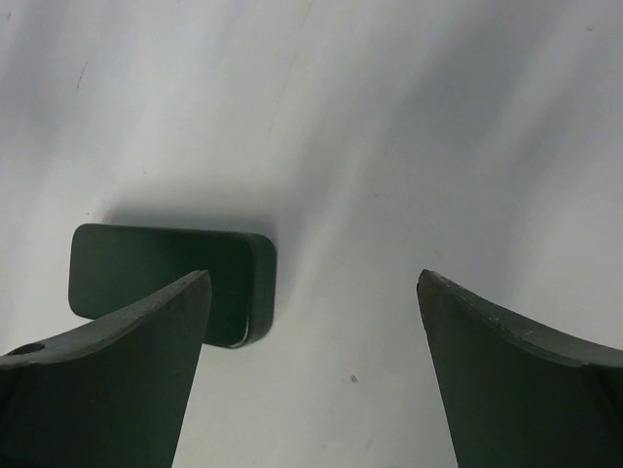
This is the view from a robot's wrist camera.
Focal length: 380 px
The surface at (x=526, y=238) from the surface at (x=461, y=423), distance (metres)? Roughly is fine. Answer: about 0.12 m
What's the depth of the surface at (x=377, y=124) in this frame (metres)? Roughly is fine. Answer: about 0.22 m
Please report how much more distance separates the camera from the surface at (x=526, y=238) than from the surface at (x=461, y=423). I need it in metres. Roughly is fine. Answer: about 0.08 m
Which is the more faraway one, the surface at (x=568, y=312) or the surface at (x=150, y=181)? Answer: the surface at (x=150, y=181)
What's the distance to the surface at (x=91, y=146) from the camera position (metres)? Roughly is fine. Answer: about 0.33 m
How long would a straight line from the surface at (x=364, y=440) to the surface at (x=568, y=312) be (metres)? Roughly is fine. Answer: about 0.13 m
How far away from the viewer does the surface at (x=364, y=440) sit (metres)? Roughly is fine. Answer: about 0.22 m
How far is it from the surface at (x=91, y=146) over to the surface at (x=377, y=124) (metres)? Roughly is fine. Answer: about 0.25 m
